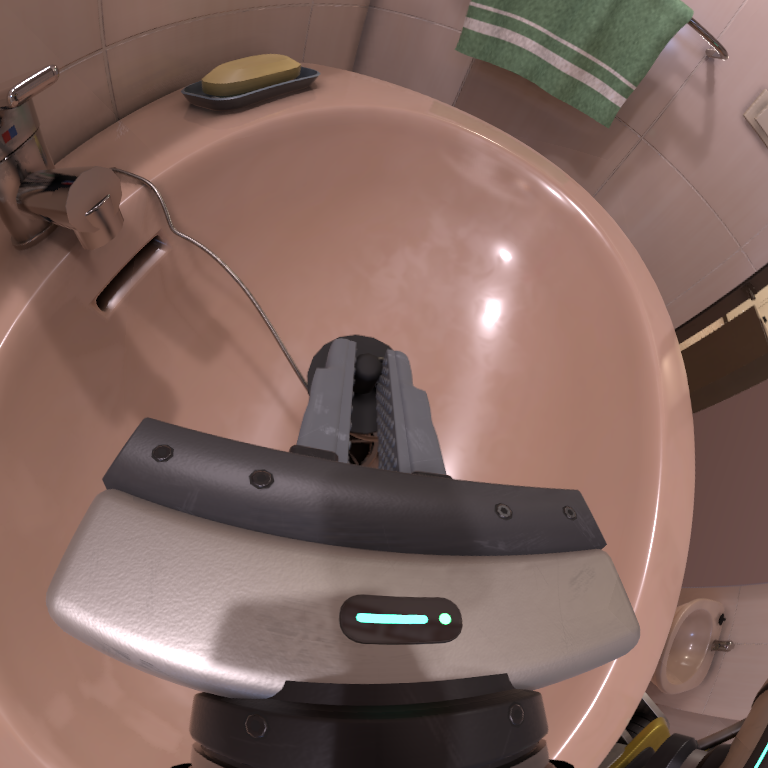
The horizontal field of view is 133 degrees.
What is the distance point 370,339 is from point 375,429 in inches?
1.88

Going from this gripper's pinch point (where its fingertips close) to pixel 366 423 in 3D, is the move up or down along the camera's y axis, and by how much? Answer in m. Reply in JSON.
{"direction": "down", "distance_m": 0.028}

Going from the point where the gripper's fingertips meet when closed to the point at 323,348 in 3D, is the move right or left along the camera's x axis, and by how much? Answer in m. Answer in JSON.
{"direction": "left", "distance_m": 0.022}

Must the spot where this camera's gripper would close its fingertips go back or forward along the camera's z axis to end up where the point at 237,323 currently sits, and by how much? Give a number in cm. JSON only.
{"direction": "forward", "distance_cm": 7.3}

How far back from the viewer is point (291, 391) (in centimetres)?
23.9

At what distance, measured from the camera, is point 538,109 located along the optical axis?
15.30 inches

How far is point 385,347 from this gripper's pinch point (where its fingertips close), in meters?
0.022

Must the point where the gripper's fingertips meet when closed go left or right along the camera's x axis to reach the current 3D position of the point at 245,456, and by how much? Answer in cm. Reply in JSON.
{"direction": "left", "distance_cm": 1.9}

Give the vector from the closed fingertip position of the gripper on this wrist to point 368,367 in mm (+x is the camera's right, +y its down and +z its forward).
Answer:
(1, 2, -9)

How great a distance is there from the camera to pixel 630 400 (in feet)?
0.625

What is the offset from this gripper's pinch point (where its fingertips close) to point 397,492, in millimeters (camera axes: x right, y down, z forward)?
(11, 31, -89)

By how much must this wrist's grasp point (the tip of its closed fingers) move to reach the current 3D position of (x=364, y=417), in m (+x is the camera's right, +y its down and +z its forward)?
(-0.001, 0.025, 0.001)

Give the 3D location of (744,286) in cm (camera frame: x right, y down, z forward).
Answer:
(78.9, -21.4, 38.9)

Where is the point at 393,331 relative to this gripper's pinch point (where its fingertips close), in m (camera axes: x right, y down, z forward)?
(0.016, -0.035, 0.124)

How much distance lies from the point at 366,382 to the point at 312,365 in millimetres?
31

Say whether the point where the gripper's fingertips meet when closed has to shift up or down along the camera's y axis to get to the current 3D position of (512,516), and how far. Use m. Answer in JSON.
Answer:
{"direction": "down", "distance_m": 0.038}

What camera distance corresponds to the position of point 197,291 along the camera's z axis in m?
0.199

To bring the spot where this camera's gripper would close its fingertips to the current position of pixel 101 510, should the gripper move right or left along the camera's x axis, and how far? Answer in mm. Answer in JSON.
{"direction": "left", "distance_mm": 38}

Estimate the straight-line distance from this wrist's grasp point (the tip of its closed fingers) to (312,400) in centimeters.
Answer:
5.5

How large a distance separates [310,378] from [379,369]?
0.034 metres
